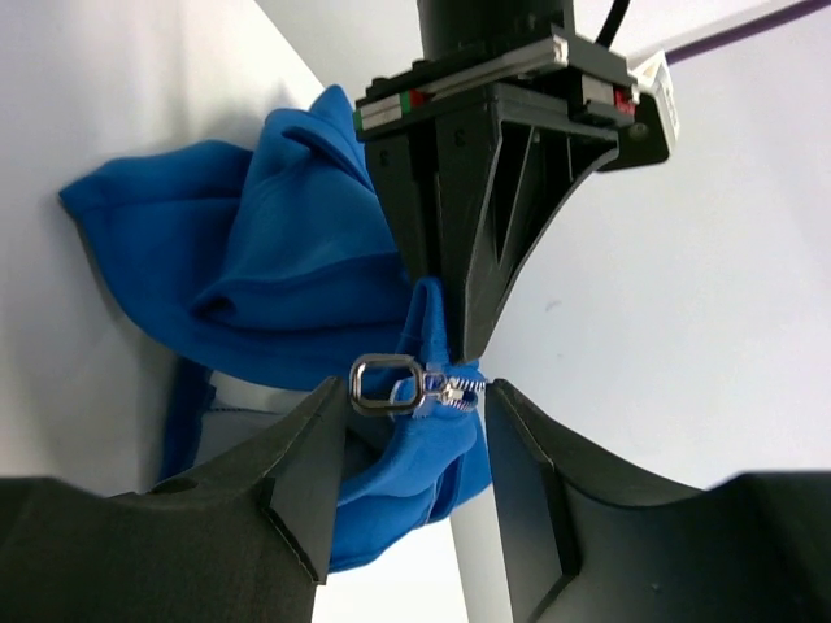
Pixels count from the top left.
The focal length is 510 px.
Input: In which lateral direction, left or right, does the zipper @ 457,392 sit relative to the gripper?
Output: right
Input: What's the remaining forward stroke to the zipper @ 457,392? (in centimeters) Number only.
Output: 1.5
